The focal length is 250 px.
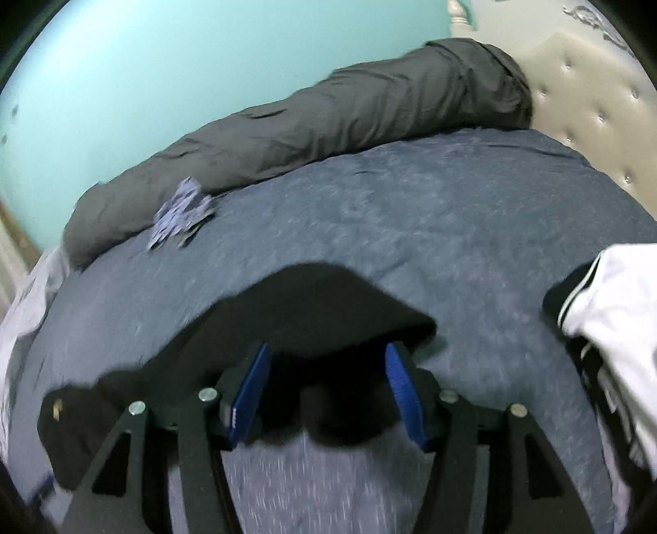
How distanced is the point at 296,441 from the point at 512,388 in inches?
8.00

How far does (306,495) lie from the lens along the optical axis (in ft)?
0.520

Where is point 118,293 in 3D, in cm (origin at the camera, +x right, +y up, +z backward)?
(-51.3, -2.9, -46.1)

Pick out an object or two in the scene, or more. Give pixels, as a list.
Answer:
- tufted headboard (587, 95)

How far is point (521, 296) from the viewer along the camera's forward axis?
22.0 centimetres

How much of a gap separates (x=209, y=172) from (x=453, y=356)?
26.87 inches

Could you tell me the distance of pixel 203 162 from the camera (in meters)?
0.586

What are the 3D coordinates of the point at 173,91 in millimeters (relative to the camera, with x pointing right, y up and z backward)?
(-568, 699, -593)

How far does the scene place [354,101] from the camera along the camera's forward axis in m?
0.499

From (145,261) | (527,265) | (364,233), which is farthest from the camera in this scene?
(145,261)

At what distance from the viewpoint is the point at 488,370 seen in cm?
18.7

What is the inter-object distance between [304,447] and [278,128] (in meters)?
0.649

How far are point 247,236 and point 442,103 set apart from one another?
1.818 ft

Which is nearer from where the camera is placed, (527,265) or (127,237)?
(527,265)

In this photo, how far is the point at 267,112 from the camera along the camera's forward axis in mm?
595

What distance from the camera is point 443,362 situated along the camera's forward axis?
0.209 meters

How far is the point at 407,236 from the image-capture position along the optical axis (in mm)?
335

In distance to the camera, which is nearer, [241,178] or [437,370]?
[437,370]
